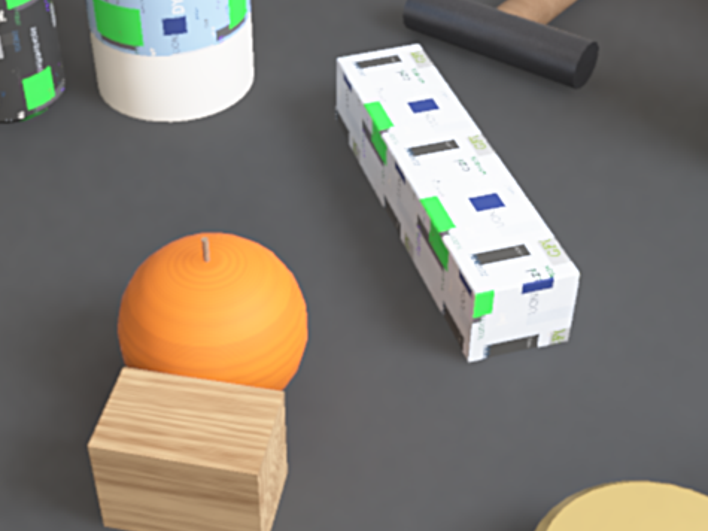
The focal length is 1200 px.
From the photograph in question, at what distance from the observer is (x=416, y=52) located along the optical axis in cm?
62.0

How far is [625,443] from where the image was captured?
1.559 ft

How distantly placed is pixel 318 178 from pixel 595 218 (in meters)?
0.135

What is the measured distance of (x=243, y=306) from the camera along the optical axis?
0.439m

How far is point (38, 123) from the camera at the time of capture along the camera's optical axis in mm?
640

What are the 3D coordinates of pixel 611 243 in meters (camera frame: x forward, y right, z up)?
(0.567, 0.118, 0.010)

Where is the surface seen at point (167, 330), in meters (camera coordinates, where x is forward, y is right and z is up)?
(0.437, -0.069, -0.024)

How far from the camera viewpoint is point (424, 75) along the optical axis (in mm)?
604

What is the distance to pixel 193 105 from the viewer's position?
0.638 meters

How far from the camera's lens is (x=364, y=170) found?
606mm

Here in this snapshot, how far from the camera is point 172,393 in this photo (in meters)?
0.429

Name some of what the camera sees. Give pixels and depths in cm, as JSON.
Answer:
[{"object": "hammer", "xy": [541, 3], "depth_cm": 69.3}, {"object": "box", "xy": [455, 206], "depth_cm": 52.4}, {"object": "block", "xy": [191, 460], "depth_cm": 40.6}]
